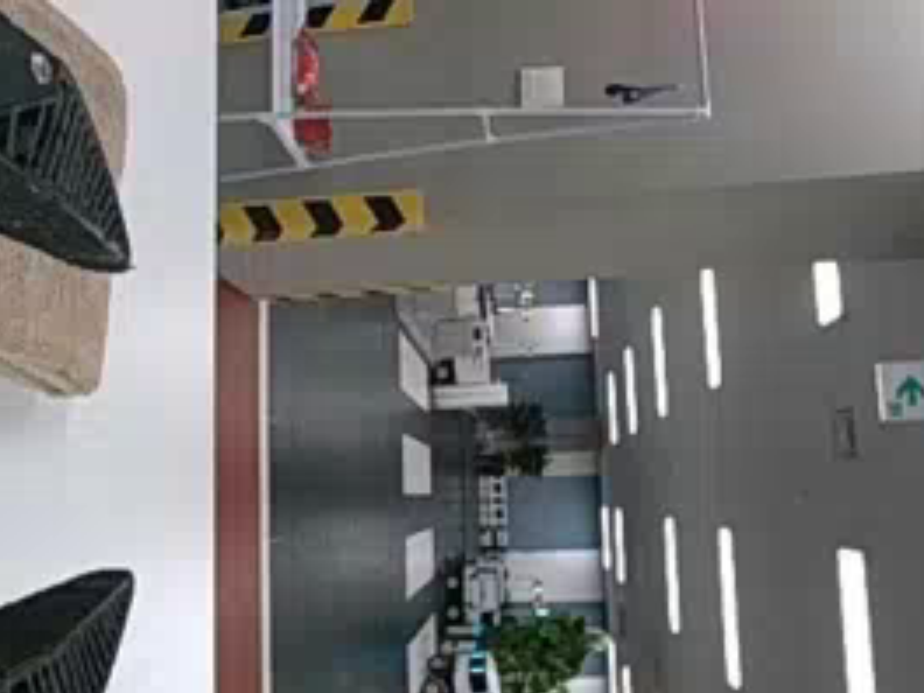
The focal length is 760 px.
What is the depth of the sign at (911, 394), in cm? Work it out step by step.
Real size ≈ 22.5 cm
Edges: (911, 362), (911, 421)
Size in pixels = 421 − 362 = 59 px
Depth = focal length × real size / size in pixels = 760 × 22.5 / 59 = 289.8 cm
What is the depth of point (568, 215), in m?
2.289
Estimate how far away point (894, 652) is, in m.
3.404
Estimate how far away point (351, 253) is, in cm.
256.7
